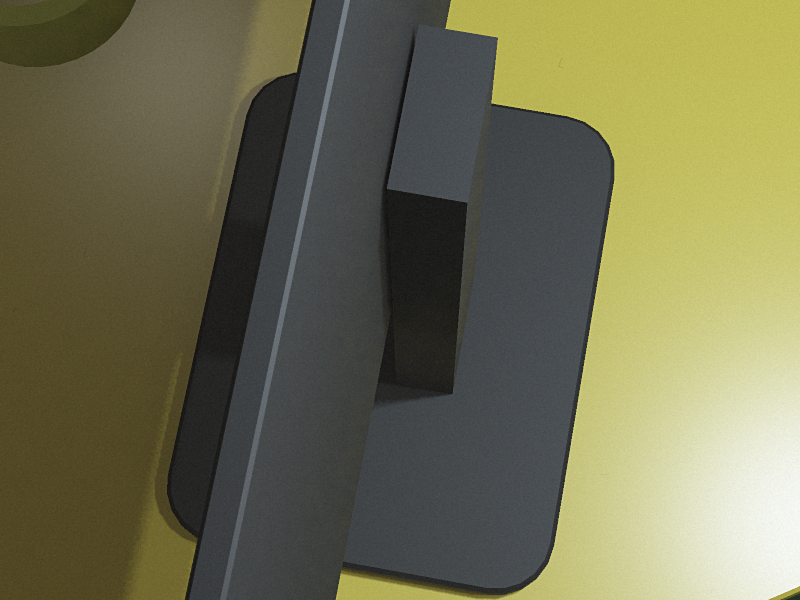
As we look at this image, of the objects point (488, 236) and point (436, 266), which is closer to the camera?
point (436, 266)

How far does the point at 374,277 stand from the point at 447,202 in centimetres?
4.6

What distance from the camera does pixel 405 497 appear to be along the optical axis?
84.6 cm

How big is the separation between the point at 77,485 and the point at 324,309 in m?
0.404

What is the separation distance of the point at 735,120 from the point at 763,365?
116 millimetres

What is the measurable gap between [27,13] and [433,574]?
0.996ft

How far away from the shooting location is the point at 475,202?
2.247 feet

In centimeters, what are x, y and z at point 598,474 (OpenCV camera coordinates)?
(8.7, 7.6, 85.8)

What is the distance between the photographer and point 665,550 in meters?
0.849

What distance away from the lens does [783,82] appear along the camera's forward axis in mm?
905

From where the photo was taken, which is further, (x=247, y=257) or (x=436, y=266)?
(x=247, y=257)

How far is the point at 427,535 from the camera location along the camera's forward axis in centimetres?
84.1

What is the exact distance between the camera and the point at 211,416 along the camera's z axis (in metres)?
0.856

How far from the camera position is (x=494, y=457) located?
85.0 cm

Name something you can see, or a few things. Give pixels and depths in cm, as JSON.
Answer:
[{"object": "monitor", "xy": [332, 294], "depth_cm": 49.7}]

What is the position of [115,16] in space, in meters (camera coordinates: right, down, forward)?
(-0.131, -0.130, 0.902)

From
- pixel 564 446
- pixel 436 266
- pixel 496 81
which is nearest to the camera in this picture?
pixel 436 266

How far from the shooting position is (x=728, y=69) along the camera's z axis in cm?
90.7
